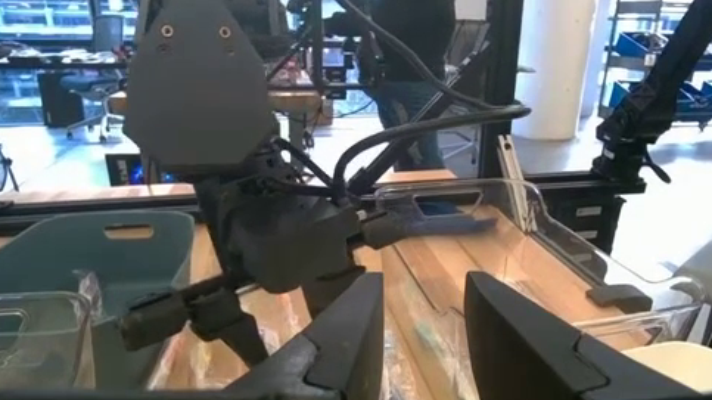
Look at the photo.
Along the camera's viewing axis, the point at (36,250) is 0.473m out.
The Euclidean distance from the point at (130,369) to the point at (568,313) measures 0.377m.
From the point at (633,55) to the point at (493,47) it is 3.904m.
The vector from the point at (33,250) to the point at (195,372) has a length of 0.224m.
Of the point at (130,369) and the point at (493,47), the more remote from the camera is the point at (493,47).
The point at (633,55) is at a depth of 3.792m.
